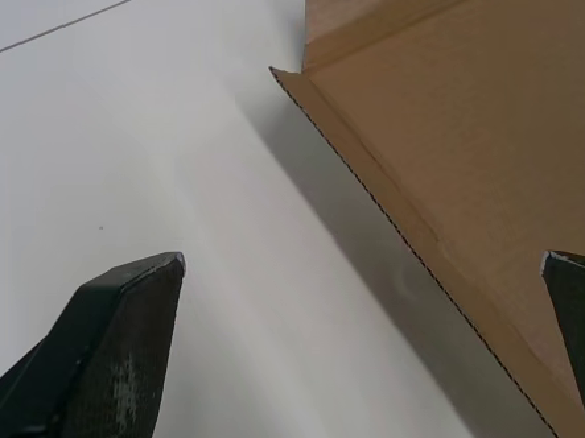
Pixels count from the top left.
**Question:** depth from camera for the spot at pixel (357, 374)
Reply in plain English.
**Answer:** The spot at pixel (357, 374) is at a depth of 18 cm.

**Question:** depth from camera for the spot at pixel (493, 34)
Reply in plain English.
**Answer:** The spot at pixel (493, 34) is at a depth of 23 cm.

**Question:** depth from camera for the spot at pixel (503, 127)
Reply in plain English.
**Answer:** The spot at pixel (503, 127) is at a depth of 21 cm.

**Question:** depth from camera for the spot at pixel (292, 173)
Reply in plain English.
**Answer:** The spot at pixel (292, 173) is at a depth of 22 cm.

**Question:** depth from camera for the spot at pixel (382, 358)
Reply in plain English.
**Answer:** The spot at pixel (382, 358) is at a depth of 18 cm.

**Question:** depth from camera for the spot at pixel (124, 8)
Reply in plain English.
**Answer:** The spot at pixel (124, 8) is at a depth of 27 cm.

